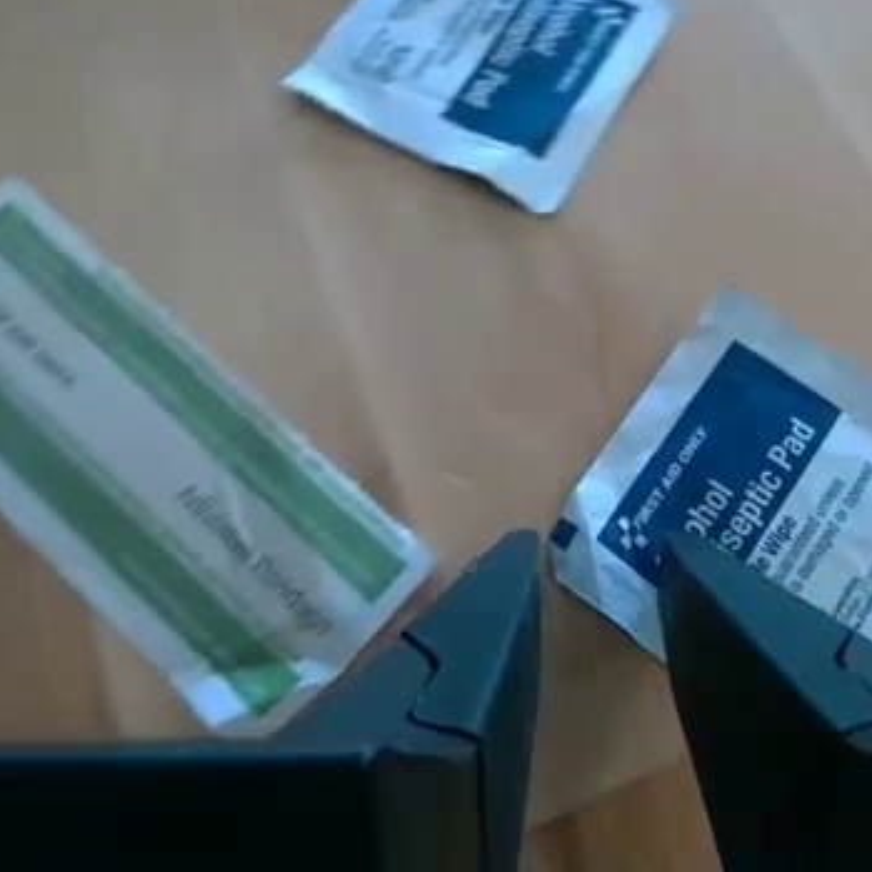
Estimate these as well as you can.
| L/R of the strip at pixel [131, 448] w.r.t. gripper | left |
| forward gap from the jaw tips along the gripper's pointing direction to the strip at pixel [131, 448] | 0.4 inches |
